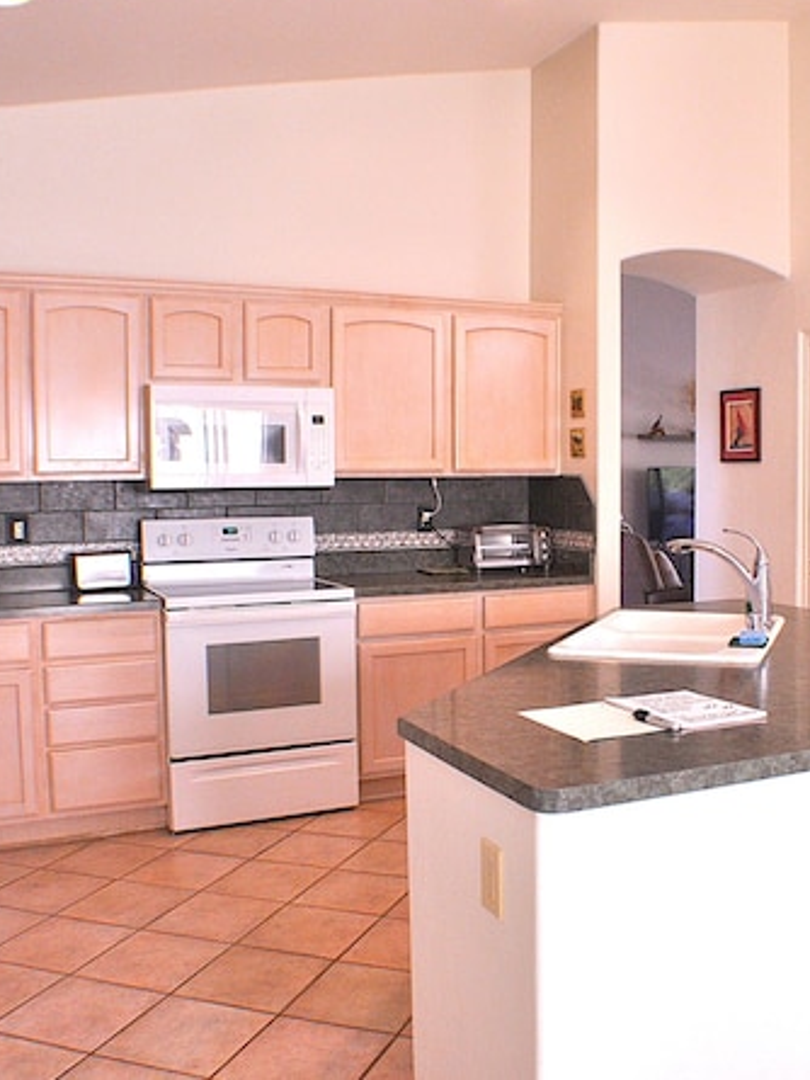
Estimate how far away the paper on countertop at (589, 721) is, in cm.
206.4
